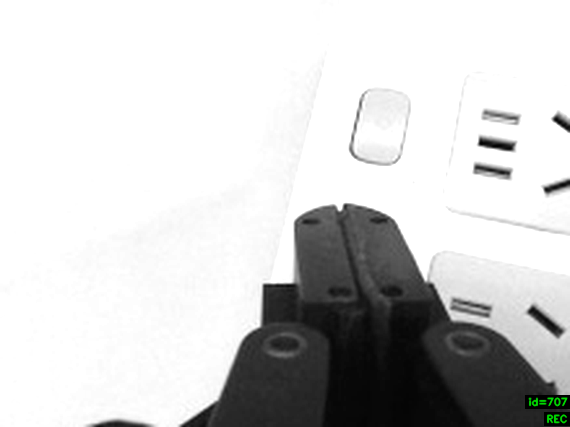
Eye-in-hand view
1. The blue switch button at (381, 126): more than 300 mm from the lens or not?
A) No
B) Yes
A
